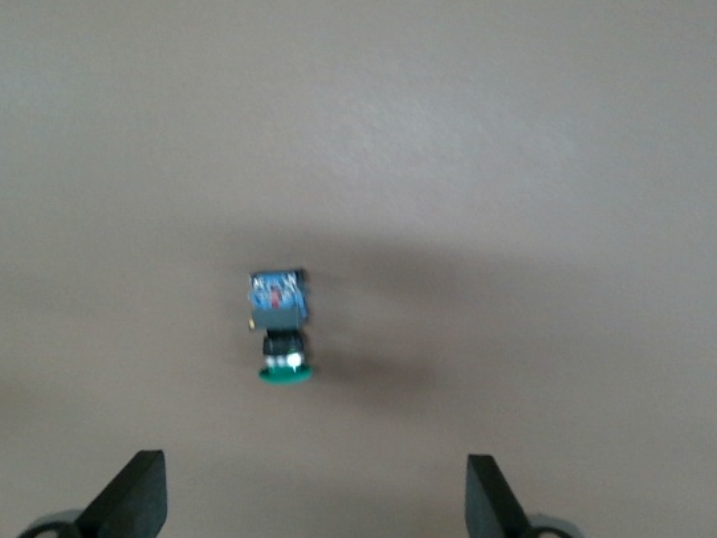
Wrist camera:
- the surface at <692, 280> or the surface at <191, 485> nearer to camera
Tell me briefly.
- The nearer one is the surface at <692, 280>.
- please estimate depth for the button @ <278, 326>
[centimetres] Tell me briefly.
- Estimated at 34.9 centimetres.
- Depth estimate for the surface at <427, 502>, please. [centimetres] Tell me briefly.
- Approximately 39.0 centimetres.
